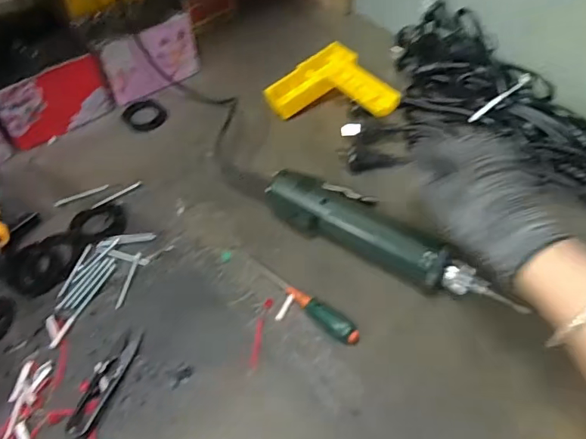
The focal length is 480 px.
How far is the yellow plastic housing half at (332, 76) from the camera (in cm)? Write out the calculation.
Edge pixels: (264, 97), (400, 93)
Real size across the view ≈ 16.8 cm
Apparent size = √((400 − 264)² + (97 − 93)²) = 136 px
Distance from the camera = focal length × real size ÷ apparent size = 480 × 16.8 ÷ 136 = 59.3 cm
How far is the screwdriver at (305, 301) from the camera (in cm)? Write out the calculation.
Edge pixels: (247, 257), (358, 342)
Real size across the view ≈ 12.7 cm
Apparent size = √((358 − 247)² + (342 − 257)²) = 140 px
Distance from the camera = focal length × real size ÷ apparent size = 480 × 12.7 ÷ 140 = 43.5 cm
